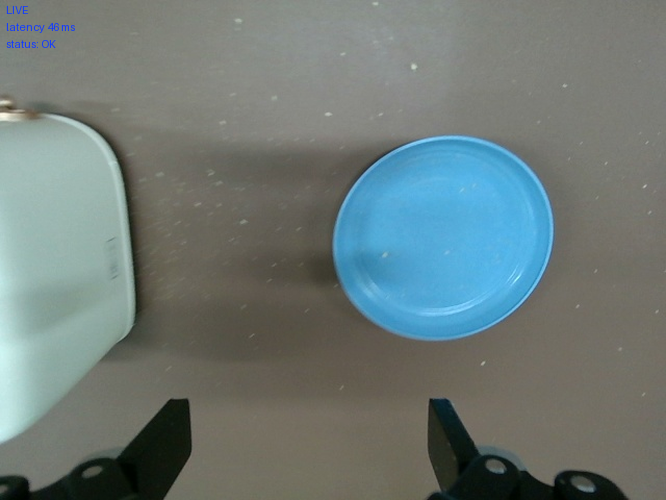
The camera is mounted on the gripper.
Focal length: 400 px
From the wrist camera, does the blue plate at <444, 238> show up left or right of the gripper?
With the gripper as reference, the blue plate at <444, 238> sits to the right.
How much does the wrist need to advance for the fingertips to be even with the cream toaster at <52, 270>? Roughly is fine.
Looking down the gripper's axis, the fingertips are behind the cream toaster at <52, 270> by 124 millimeters.
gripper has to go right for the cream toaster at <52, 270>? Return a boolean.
False
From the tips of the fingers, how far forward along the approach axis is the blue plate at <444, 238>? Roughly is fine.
Along where the gripper points, the separation between its tips and the blue plate at <444, 238> is 226 millimeters.
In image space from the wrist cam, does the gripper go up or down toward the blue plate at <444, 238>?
From the wrist cam's viewpoint, getting the tool on the blue plate at <444, 238> means going up.
